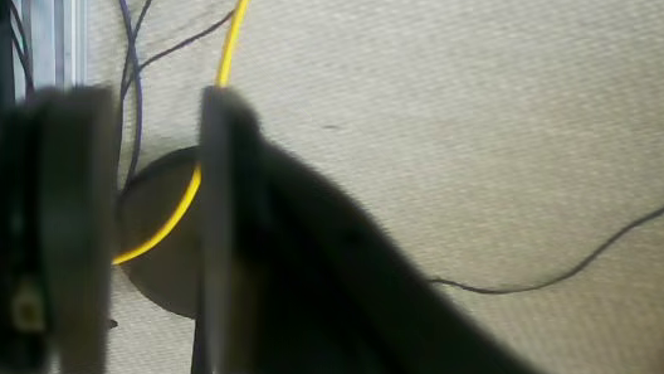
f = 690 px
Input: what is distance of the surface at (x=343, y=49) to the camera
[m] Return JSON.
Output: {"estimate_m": 0.684}
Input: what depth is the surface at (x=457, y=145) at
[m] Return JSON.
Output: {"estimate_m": 0.750}
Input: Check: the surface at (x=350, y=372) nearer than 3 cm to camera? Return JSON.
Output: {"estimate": false}
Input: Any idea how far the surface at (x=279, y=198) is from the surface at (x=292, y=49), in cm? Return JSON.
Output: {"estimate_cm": 60.3}
